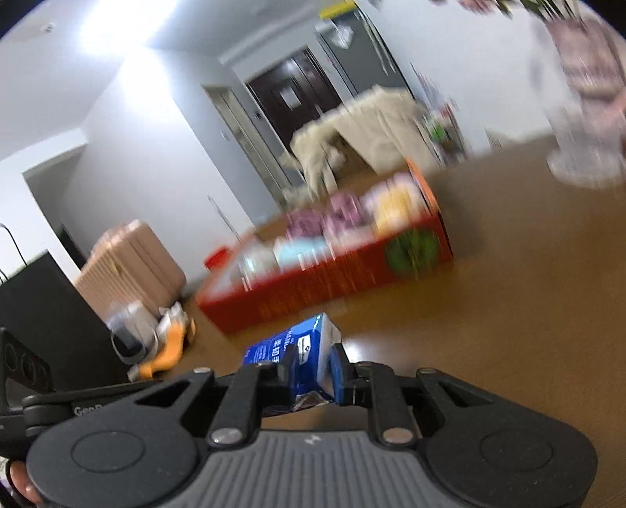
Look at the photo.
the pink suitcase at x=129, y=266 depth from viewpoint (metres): 0.6
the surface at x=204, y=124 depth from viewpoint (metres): 2.6
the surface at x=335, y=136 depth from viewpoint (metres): 1.0
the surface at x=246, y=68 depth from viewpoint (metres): 3.7
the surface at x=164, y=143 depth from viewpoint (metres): 2.4
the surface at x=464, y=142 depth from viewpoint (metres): 1.6
